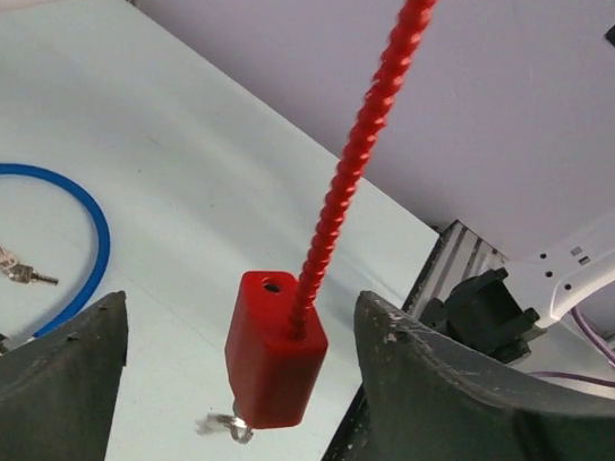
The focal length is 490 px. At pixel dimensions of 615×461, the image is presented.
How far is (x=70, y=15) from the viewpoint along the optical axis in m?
0.73

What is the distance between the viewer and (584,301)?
80.4 centimetres

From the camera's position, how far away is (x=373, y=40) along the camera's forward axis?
0.75 metres

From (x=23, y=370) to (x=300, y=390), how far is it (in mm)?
69

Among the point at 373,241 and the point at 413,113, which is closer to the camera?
the point at 373,241

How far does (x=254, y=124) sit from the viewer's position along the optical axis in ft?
2.50

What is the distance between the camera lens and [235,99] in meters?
0.78

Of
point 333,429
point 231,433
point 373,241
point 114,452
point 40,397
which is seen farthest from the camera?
point 373,241

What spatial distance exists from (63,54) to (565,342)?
2.730ft

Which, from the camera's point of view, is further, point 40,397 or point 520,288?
point 520,288

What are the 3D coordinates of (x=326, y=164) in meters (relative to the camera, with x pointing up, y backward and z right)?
(0.103, -0.781, 0.027)

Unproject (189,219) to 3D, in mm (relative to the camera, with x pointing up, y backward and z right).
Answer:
(14, -568, -141)

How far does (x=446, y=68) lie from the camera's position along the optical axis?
2.387ft

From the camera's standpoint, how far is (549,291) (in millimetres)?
472

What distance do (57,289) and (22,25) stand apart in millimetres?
455

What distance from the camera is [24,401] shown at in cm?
7.4

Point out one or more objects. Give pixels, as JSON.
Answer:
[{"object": "small metal key", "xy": [229, 426]}]

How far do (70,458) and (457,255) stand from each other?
732mm
